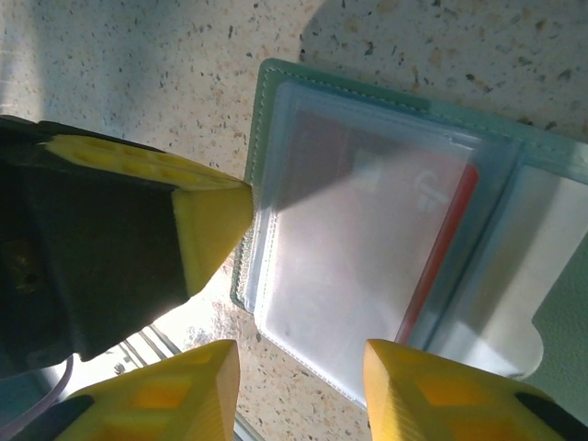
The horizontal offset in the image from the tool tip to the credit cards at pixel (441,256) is 0.037 m right.
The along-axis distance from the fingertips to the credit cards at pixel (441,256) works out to 0.013 m.
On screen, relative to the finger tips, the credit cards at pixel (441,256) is higher.
